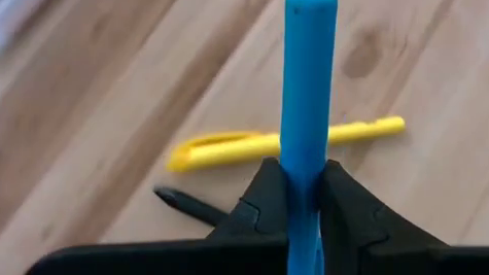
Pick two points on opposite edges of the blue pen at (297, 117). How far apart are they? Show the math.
True size ≈ 1.3 cm
Edges: (281, 117), (329, 119)
Apparent size = √((329 − 281)² + (119 − 117)²) = 48 px
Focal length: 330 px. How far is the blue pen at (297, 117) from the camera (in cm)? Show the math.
Depth = focal length × true size ÷ apparent size = 330 × 1.3 ÷ 48 = 8.9 cm
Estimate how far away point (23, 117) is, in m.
0.18
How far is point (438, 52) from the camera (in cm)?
21.4
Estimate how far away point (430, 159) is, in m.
0.21
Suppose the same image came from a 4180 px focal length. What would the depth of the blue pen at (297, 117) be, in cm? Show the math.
Depth = focal length × true size ÷ apparent size = 4180 × 1.3 ÷ 48 = 113.2 cm
